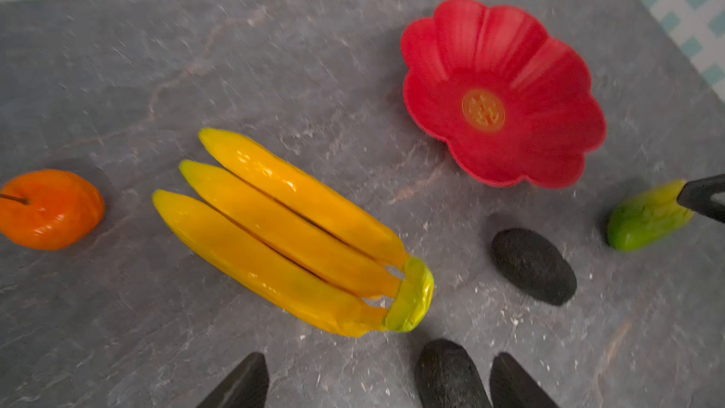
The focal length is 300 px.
How far is the orange beyond where the jaws currently end, along the gripper axis? Tell me briefly.

14 cm more.

What forward distance along the gripper's axis separates the fingertips from the green-yellow mango? Tell me briefly.

The green-yellow mango: 22 cm.

Q: lateral offset of the orange from the end effector's fingertips. Tell me briefly.

25 cm to the left or so.

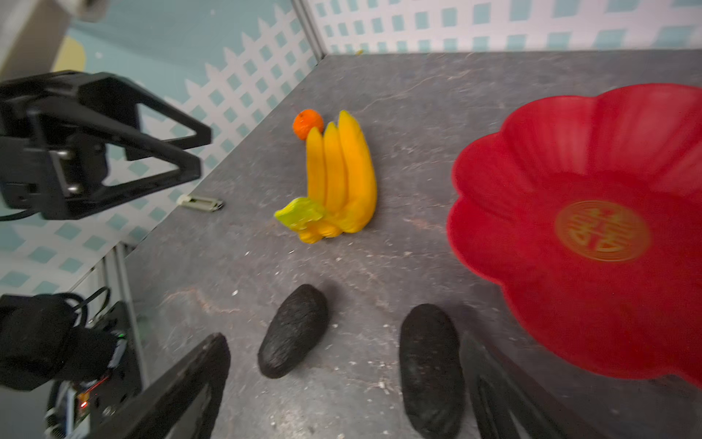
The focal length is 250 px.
How far is the red flower-shaped fruit bowl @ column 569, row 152 beyond where the jaws currently end, along the gripper axis? Tell me briefly.

20 cm more.

Q: lateral offset of the red flower-shaped fruit bowl from the end effector's fingertips. Tell me briefly.

25 cm to the right or so.

